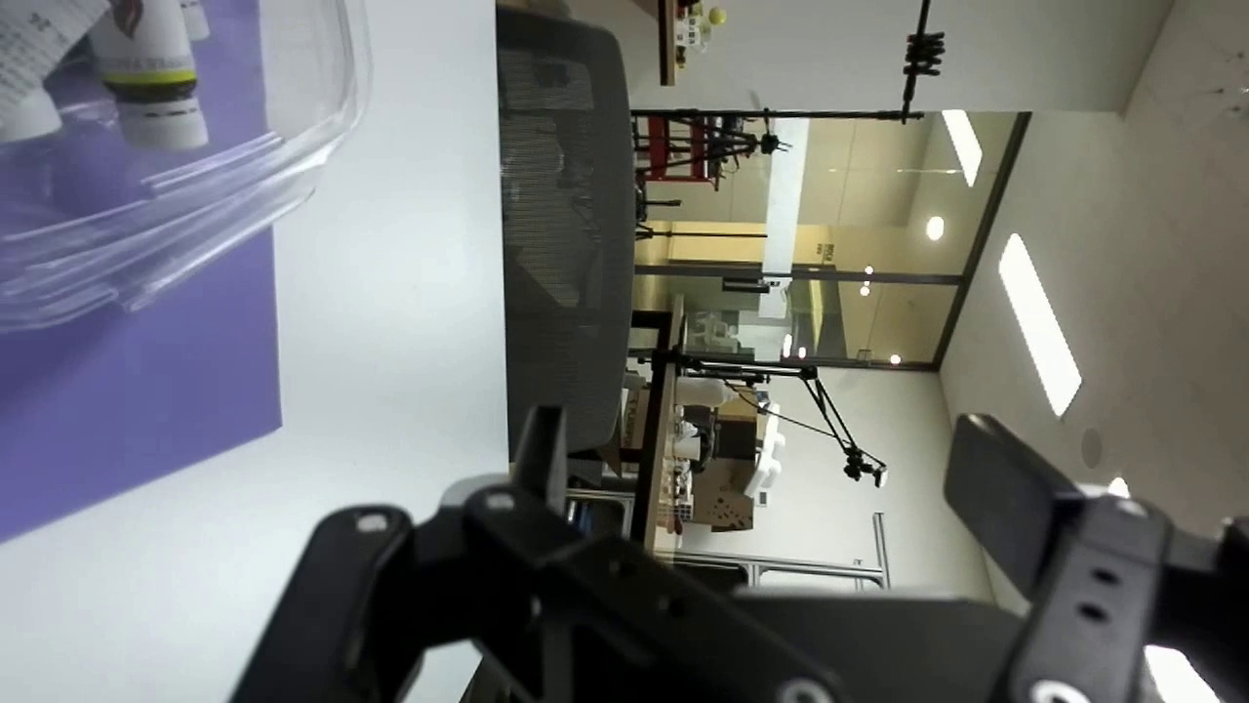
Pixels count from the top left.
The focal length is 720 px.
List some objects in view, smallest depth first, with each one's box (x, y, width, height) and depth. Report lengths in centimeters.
- white bottle: [0, 87, 62, 56]; 18.5 cm
- white bottle: [89, 0, 120, 150]; 19.8 cm
- clear plastic container: [0, 0, 370, 331]; 23.2 cm
- purple mat: [0, 0, 281, 541]; 23.8 cm
- black mesh chair: [498, 8, 136, 447]; 75.1 cm
- white bottle: [675, 377, 61, 31]; 215.2 cm
- black desk lamp arm: [675, 353, 212, 131]; 221.3 cm
- cardboard box: [620, 388, 30, 61]; 246.7 cm
- red metal frame: [637, 116, 81, 73]; 397.5 cm
- cardboard box: [690, 458, 64, 73]; 437.9 cm

